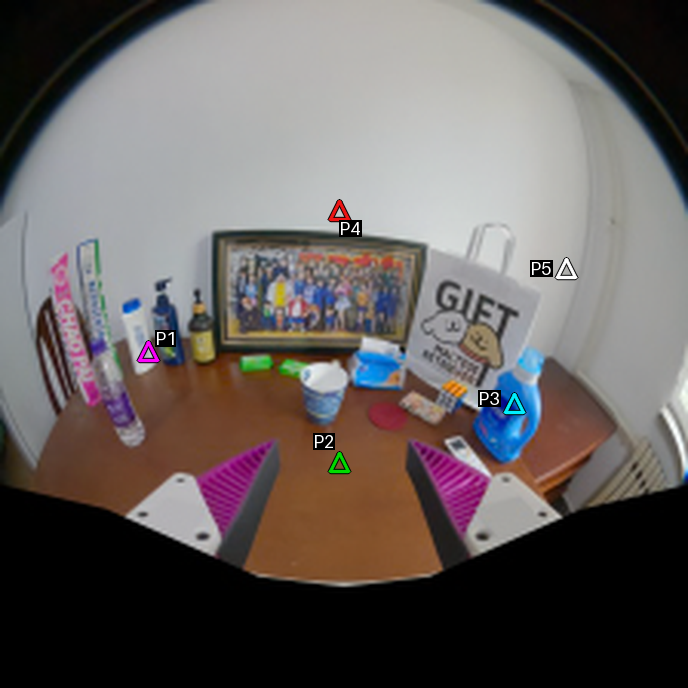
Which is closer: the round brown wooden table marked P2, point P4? The round brown wooden table marked P2
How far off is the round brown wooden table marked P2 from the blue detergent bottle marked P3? 36.1 cm
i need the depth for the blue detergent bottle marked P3 44.6 cm
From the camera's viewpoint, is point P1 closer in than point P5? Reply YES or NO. YES
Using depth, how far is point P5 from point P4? 110.6 cm
